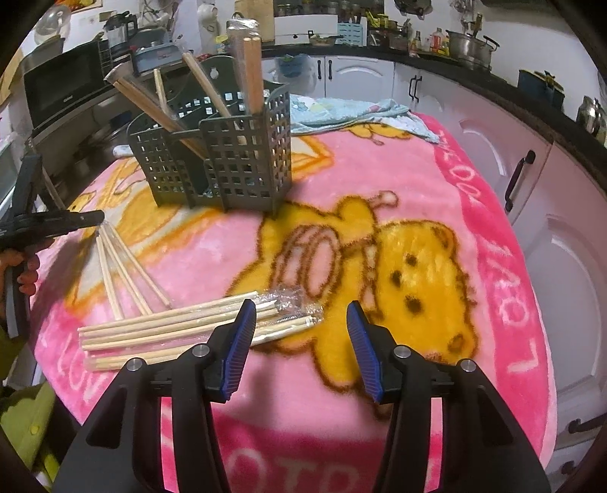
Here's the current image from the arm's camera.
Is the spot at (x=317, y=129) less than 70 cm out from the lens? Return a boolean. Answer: True
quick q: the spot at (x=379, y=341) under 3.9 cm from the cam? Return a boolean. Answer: False
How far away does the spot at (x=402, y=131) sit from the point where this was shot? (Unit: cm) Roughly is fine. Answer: 39 cm
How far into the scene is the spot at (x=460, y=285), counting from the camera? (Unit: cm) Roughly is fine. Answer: 17 cm
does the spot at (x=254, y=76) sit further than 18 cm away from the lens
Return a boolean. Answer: False
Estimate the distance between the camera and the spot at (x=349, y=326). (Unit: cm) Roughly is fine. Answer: 12 cm
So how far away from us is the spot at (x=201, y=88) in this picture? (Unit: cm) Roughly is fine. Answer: 20 cm
